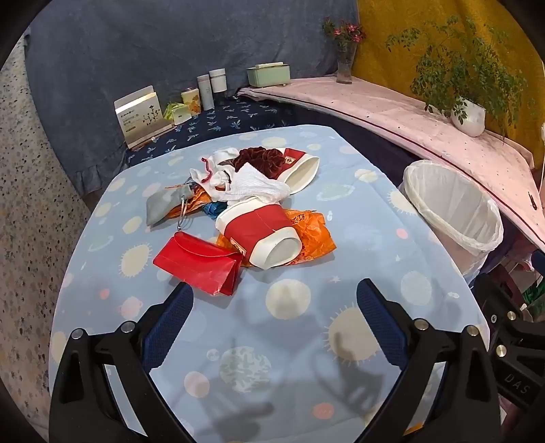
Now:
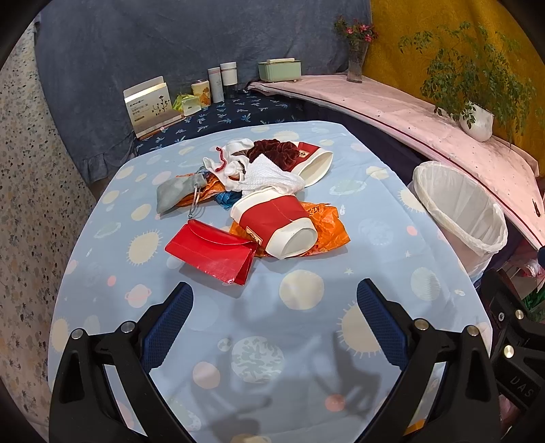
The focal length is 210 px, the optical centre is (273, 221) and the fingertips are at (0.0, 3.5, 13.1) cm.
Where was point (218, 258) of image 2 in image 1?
[203, 270]
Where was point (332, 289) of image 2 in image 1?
[319, 297]
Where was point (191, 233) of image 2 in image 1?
[178, 246]
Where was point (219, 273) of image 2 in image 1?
[204, 285]
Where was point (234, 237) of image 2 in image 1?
[220, 248]
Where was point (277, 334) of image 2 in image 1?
[265, 343]
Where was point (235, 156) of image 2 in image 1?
[221, 166]
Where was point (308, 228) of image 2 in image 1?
[291, 238]
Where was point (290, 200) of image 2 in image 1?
[273, 210]
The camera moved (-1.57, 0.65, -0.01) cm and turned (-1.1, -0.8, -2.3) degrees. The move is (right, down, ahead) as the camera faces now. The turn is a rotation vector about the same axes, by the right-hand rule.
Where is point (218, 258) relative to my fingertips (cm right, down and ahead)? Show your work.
Match in image 1: (203, 270)
Lens distortion: too large to triangulate
Depth: about 21.0 cm
Right of the camera: about -5.7 cm
Down from the camera: about 3.9 cm
Offset = (right, down, depth) - fingertips = (-5.7, 3.9, 21.0) - (0.0, 3.5, 13.1) = (-5.7, 0.4, 7.9) cm
Is that point where the fingertips would close? no
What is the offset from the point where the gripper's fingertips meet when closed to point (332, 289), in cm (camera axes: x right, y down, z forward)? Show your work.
Match in image 1: (319, 297)
Lens distortion: too large to triangulate
Depth: about 21.9 cm
Right of the camera: about 6.6 cm
Down from the camera: about 7.6 cm
Offset = (right, down, depth) - fingertips = (6.6, 7.6, 21.9) - (0.0, 3.5, 13.1) = (6.6, 4.1, 8.8) cm
Is that point where the fingertips would close? no
